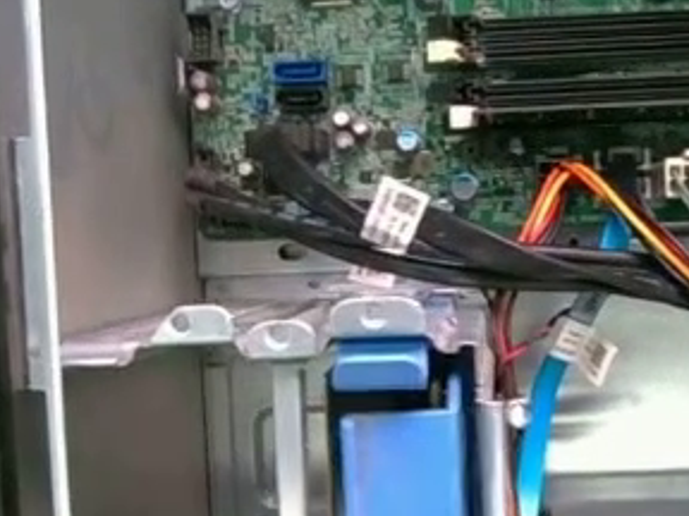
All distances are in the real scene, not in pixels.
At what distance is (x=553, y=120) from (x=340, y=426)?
0.498 feet

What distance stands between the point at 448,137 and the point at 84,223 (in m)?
0.12

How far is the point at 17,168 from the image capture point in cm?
17.0

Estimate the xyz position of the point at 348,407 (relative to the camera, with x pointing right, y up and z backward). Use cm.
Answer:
(0.1, -2.8, -17.6)

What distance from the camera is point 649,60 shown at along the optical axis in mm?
291

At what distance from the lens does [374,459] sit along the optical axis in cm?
17.3

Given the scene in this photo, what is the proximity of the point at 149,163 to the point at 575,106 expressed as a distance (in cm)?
12.6

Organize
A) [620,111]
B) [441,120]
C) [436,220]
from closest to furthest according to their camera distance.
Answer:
[436,220], [620,111], [441,120]

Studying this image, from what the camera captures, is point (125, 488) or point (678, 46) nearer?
point (125, 488)

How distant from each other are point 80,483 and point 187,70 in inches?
5.51

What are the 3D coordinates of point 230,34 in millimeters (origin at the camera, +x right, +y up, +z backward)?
(-37, 74, -318)

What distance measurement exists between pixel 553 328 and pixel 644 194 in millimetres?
57

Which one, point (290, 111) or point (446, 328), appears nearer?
point (446, 328)

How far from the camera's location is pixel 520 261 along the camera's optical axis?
0.24 m

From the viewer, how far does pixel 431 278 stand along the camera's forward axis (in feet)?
0.83

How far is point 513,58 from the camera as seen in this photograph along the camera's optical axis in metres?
0.29

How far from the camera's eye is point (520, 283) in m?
0.25

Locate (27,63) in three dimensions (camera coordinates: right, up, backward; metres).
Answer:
(-0.054, 0.034, -0.169)

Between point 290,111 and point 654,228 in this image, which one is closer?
point 654,228

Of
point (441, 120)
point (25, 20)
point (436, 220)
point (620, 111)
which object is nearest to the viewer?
point (25, 20)

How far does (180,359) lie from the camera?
316 millimetres

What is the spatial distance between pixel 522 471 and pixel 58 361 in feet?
0.46

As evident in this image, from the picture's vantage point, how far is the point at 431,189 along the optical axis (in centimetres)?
30.8
